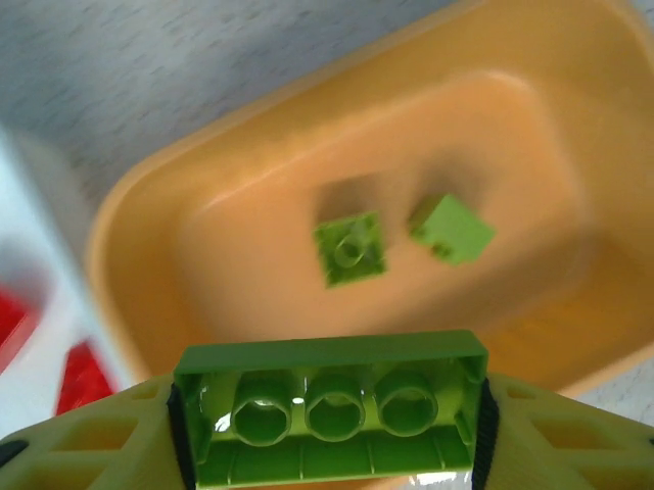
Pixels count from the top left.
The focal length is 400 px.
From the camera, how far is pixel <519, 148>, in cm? around 21.8 cm
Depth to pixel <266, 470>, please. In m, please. around 0.088 m
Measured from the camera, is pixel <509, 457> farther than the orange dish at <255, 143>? no
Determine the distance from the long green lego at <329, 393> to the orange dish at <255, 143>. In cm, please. around 12.7 cm
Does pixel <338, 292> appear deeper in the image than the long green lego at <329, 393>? yes
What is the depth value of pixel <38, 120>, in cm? around 21.1 cm
